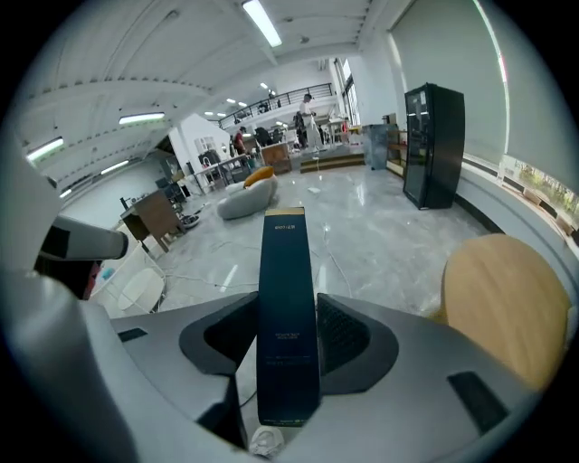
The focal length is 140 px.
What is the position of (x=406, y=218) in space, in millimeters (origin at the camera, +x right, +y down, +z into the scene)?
(981, -84, 933)

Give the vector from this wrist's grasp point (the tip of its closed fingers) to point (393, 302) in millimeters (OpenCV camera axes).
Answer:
(495, 292, 391)

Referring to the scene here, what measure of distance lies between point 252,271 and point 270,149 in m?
3.09

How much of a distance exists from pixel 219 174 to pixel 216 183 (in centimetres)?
33.8

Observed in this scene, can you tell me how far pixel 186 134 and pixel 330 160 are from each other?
496.6cm

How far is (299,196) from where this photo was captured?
178.9 cm

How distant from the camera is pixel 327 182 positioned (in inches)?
80.41

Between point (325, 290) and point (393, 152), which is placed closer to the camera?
point (325, 290)

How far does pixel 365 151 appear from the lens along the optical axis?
2.33 meters

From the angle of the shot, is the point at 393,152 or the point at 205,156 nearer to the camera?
the point at 393,152

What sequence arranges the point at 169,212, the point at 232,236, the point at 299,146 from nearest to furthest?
the point at 232,236
the point at 169,212
the point at 299,146

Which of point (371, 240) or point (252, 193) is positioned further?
point (252, 193)

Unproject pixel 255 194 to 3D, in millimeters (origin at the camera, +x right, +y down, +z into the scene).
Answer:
(-375, -378, 1489)

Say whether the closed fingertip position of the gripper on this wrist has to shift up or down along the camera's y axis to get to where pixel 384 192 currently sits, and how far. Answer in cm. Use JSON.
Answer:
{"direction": "up", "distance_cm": 47.9}

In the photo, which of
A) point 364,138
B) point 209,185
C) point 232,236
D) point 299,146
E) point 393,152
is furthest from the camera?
point 299,146

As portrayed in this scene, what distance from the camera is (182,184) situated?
3.80 meters

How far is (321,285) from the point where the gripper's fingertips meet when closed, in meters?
0.66

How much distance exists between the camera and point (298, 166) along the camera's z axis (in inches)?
135.99

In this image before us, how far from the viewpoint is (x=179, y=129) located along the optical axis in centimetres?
334.5

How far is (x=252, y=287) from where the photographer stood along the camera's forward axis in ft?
2.57

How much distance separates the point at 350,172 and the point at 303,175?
36.78 inches

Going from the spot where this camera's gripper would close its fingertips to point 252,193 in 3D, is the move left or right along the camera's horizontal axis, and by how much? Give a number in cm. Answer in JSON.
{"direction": "left", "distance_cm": 39.3}

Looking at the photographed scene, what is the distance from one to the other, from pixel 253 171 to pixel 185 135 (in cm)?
304.5

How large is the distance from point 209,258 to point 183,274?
0.970 feet

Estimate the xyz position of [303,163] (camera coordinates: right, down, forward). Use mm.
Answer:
(344, -1544, 3042)

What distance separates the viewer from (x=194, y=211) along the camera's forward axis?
271.6 cm

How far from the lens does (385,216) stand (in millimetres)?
1025
